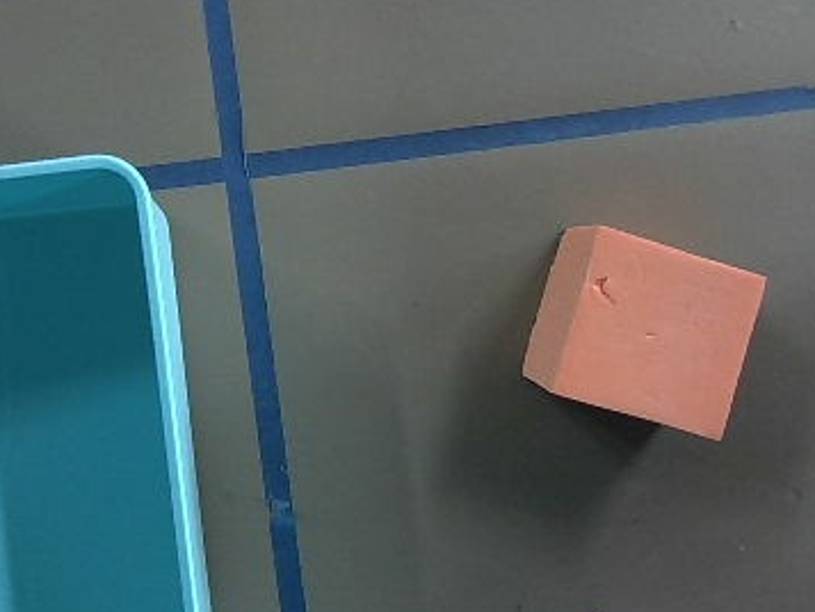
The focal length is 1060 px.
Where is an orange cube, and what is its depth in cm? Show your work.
Pixel: (642, 334)
Edges: (620, 410), (666, 248)
Size in pixels = sqrt((666 - 620)^2 + (410 - 248)^2) = 168 px
Physical size: about 5.8 cm
Depth = focal length * physical size / size in pixels = 1060 * 5.8 / 168 = 36.6 cm
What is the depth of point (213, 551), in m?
0.413
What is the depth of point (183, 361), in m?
0.404
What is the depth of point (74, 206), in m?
0.392
